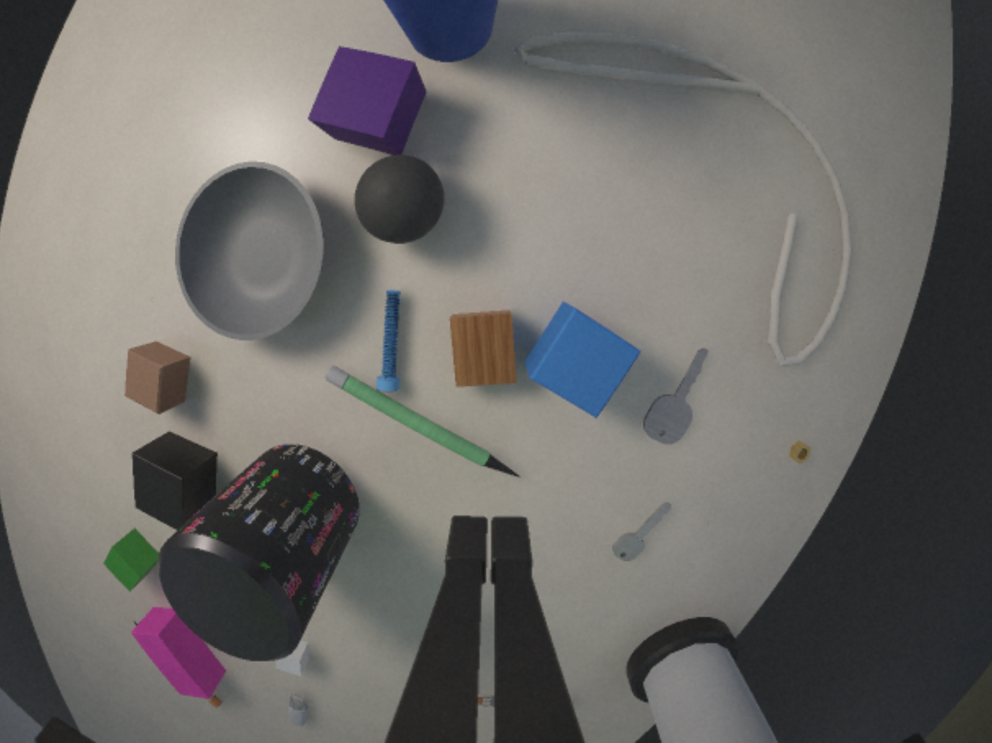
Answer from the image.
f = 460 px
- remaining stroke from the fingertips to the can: 4.3 cm
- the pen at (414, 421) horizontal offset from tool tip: 4.1 cm to the left
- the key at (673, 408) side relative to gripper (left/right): Right
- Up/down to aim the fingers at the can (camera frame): Down
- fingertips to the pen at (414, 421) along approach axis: 13.4 cm
